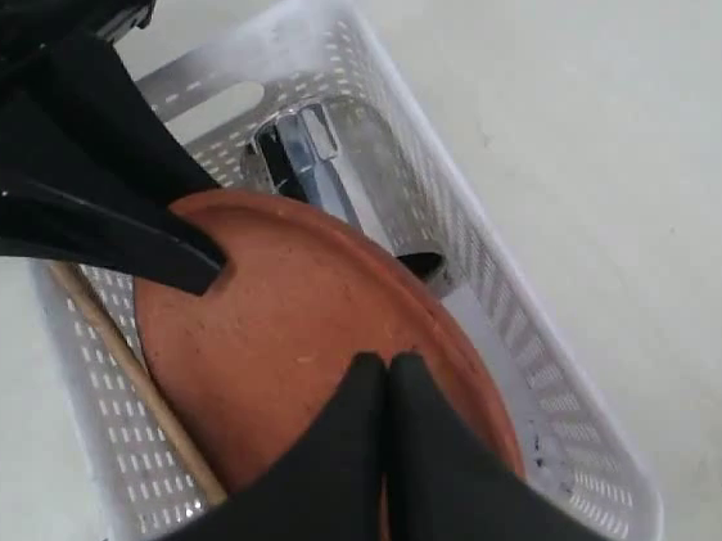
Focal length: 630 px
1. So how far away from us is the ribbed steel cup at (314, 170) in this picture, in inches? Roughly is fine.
10 in
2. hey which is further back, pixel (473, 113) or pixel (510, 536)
pixel (473, 113)
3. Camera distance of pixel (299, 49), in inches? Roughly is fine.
10 in
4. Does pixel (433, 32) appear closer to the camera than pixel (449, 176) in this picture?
no
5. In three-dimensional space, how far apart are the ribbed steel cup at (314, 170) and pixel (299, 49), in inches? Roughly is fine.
2 in
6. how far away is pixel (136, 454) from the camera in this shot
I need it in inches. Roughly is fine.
8 in
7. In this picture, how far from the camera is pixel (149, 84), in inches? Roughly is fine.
10 in
